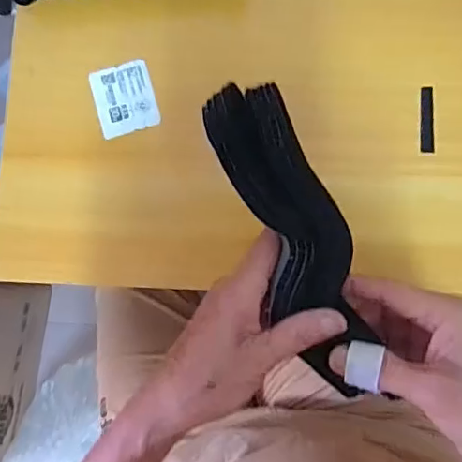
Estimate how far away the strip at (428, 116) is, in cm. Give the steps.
Opposite edges: (427, 86), (427, 153)
Real size ~ 5.3 cm
Apparent size = 153 - 86 = 67 px
Focal length ~ 530 px
Depth = focal length * real size / apparent size = 530 * 5.3 / 67 = 41.9 cm
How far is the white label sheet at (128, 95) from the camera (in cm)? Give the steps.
Opposite edges: (112, 66), (131, 134)
Real size ~ 5.8 cm
Apparent size = sqrt((131 - 112)**2 + (134 - 66)**2) = 71 px
Depth = focal length * real size / apparent size = 530 * 5.8 / 71 = 43.3 cm
